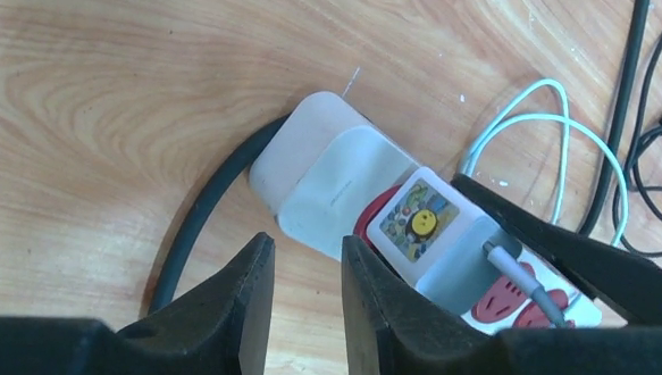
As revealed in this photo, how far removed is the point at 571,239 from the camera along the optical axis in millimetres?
141

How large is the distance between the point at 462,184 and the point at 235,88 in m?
0.084

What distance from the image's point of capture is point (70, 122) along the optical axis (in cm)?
13.9

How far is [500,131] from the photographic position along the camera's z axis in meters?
0.263

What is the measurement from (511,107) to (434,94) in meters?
0.057

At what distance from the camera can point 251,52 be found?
165mm

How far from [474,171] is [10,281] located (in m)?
0.212

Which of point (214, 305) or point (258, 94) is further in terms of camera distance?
point (258, 94)

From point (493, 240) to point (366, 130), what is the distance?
0.052 metres

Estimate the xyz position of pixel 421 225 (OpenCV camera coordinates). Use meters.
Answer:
(0.028, 0.012, 0.155)

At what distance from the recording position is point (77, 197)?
14.8 centimetres

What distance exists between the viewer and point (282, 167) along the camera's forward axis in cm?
16.6

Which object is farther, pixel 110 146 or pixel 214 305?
pixel 110 146

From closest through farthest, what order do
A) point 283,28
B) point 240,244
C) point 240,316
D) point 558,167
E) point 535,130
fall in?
point 240,316 → point 283,28 → point 240,244 → point 535,130 → point 558,167

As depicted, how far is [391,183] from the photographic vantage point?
170mm

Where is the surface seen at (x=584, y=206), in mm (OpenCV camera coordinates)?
(178, 13, 351)

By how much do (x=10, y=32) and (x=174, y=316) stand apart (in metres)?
0.094

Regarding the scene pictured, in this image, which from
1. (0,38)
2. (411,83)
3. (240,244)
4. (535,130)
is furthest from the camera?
(535,130)

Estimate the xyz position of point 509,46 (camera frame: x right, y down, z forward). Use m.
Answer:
(0.087, -0.070, 0.243)

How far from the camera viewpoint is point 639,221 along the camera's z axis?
422mm

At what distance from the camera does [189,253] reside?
0.175m

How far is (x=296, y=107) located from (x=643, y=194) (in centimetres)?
31.9

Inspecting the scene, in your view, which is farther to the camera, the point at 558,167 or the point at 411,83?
the point at 558,167
